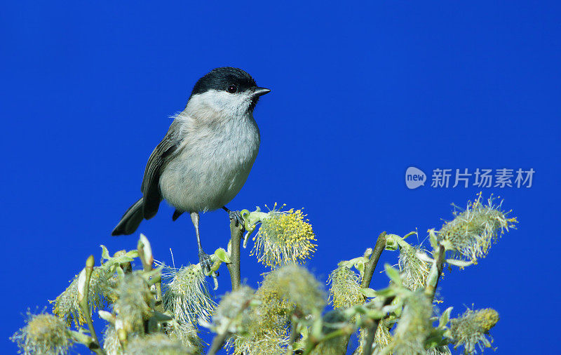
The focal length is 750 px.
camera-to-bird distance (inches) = 14
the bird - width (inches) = 2
